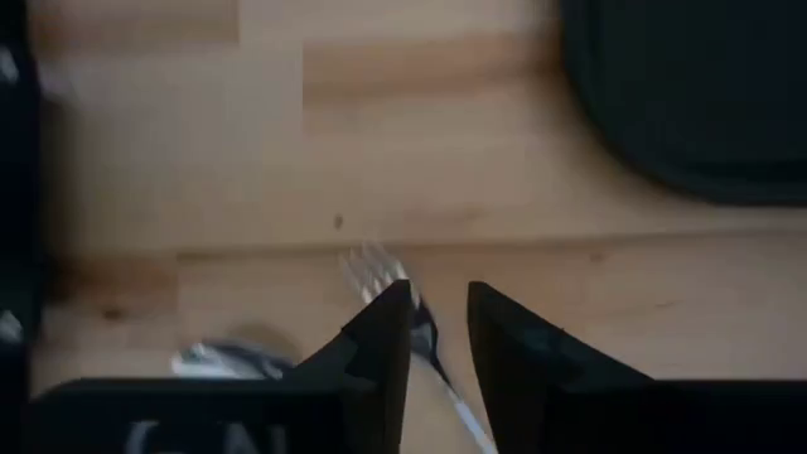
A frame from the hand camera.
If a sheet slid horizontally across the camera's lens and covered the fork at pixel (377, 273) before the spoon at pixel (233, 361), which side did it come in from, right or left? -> Right.
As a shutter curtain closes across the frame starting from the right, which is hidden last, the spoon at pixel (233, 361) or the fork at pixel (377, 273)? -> The spoon.
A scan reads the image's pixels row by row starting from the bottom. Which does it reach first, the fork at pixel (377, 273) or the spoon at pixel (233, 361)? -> The spoon.
